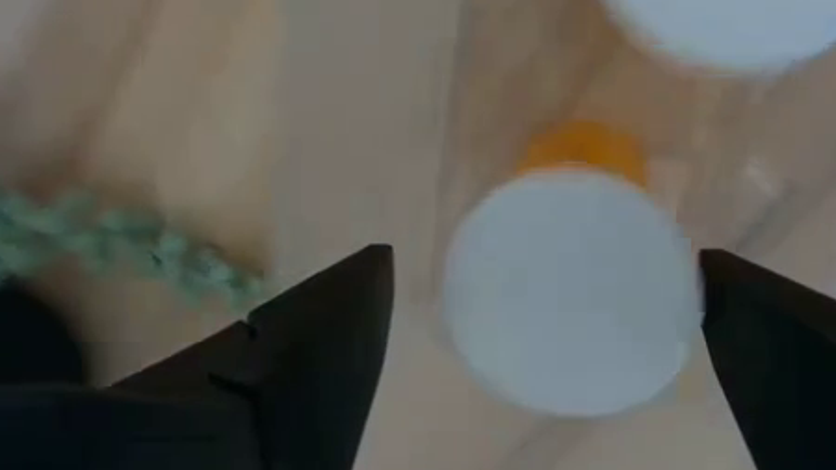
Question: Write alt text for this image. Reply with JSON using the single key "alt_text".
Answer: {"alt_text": "Blurry overhead view of a round white object with orange behind it, between two dark gripper fingers, above a wood-toned surface."}

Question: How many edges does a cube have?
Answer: A cube has 12 edges.

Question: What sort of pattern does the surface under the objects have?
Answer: It has a wood-like look, with blurry streaks and patches of tan, brown and grey.

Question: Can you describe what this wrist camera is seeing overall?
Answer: The camera looks down at a blurry, wood-toned surface, with dark gripper fingers on either side of a round white object that has something orange showing behind it. Another round white object is partly cut off at the top edge. On the left there is a green, leafy-looking strand and a dark rounded shape.

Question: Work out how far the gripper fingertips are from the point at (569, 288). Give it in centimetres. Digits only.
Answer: 4.0

